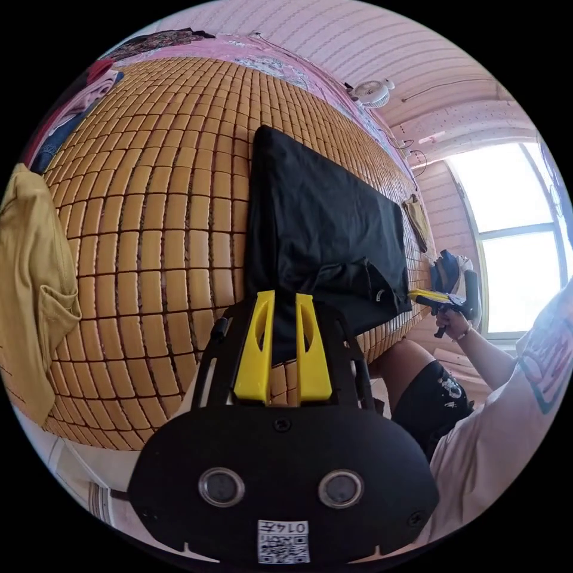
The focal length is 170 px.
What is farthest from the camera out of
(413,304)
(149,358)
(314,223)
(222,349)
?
(413,304)

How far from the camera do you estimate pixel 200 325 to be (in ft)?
0.473

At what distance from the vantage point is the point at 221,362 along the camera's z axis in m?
0.071

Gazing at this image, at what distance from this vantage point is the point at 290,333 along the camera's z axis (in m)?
0.191

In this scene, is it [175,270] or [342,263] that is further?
[342,263]

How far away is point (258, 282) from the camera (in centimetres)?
18.0

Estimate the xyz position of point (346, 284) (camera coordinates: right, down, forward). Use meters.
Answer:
(0.091, -0.013, 0.254)

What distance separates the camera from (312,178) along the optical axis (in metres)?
0.248

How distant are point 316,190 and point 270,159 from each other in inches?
3.71

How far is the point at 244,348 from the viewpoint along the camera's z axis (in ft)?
0.257

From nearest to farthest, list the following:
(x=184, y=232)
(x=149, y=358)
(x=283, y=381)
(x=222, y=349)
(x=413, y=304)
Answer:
(x=222, y=349)
(x=149, y=358)
(x=184, y=232)
(x=283, y=381)
(x=413, y=304)

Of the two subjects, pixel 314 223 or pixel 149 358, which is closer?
pixel 149 358

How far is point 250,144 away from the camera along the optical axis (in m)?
0.187

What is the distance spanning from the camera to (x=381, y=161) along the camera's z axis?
49.1cm

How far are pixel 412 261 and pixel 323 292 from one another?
1.598ft

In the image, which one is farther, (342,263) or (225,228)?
(342,263)

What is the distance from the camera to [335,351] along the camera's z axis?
7.8 centimetres

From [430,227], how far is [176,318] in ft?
6.439

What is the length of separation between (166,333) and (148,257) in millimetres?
71

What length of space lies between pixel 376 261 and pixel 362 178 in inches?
9.48

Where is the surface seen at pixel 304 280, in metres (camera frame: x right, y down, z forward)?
(0.020, -0.015, 0.212)

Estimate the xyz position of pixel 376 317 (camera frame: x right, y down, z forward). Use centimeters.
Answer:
(16.7, 4.7, 29.3)

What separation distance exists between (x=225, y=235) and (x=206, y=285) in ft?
0.184
